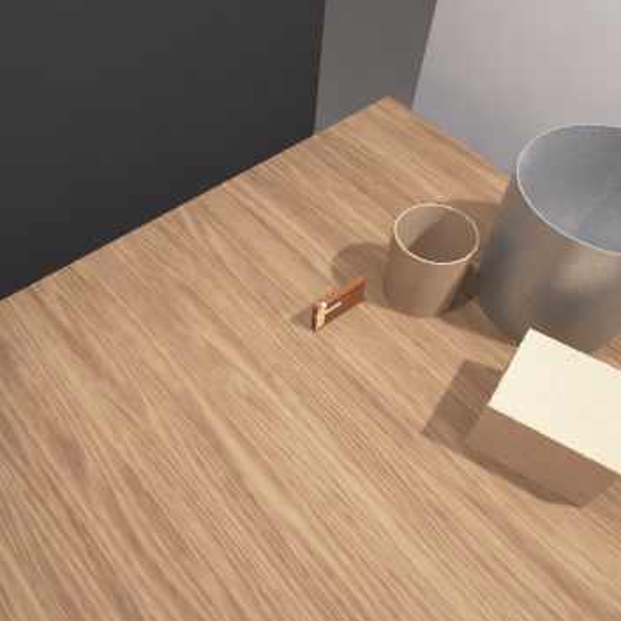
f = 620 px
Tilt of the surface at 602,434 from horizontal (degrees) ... 0 degrees
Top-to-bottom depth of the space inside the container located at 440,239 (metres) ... 0.108 meters
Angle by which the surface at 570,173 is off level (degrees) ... 89 degrees
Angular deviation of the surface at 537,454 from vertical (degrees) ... 0 degrees
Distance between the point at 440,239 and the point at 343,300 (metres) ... 0.165 meters
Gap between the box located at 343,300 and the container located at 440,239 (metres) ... 0.033 meters
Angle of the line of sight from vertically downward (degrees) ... 38 degrees
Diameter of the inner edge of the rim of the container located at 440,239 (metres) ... 0.101 meters
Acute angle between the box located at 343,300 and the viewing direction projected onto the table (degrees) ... 45 degrees
